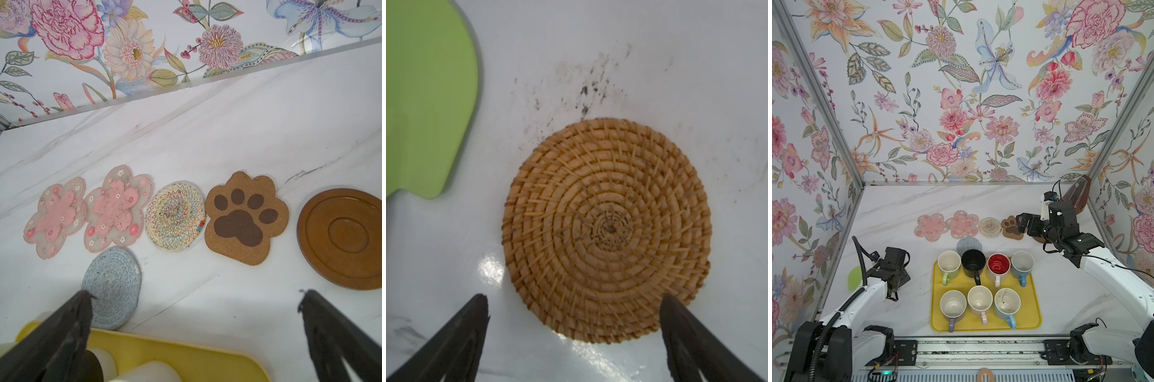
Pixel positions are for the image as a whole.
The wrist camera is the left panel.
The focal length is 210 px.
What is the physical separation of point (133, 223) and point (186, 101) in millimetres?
252

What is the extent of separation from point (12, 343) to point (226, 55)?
55.7 cm

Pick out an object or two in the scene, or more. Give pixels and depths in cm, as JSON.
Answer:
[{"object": "brown cork paw-print coaster", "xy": [245, 218], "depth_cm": 30.0}, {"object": "yellow tray", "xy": [177, 347], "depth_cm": 27.0}, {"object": "beige woven round coaster", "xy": [175, 216], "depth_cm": 34.0}, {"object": "white marble tabletop", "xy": [227, 132], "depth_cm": 37.4}, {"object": "grey speckled woven round coaster", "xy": [112, 284], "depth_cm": 33.2}, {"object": "pink flower-shaped mat", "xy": [58, 218], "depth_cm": 43.2}]

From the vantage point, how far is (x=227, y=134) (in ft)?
1.222

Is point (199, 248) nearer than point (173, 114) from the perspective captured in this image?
Yes

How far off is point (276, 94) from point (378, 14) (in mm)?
209

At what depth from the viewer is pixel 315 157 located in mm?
304

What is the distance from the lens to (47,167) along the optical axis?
51.5 cm

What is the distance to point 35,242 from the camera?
0.429m

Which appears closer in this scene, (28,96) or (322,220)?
(322,220)

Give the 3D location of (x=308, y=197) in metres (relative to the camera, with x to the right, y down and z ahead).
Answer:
(0.159, 0.007, 0.287)

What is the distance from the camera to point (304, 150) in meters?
0.314

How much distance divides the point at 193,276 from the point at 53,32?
0.525 meters

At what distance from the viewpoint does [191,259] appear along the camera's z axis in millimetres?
312

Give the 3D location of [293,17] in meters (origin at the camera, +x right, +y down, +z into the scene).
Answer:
(0.185, -0.293, 0.367)

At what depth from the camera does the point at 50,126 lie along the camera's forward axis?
1.909 ft

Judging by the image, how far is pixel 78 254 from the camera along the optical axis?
0.383 m

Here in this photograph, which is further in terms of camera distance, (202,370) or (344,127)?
(344,127)
